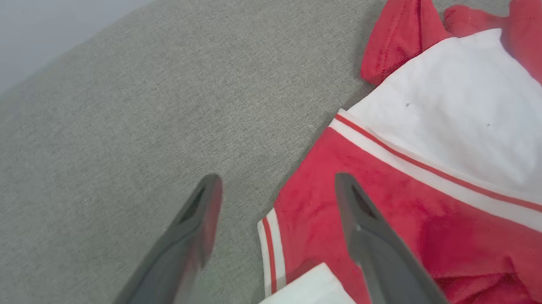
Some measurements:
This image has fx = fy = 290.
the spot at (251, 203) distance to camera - 21 centimeters.
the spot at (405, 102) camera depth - 18 centimeters.
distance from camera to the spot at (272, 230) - 19 centimeters.
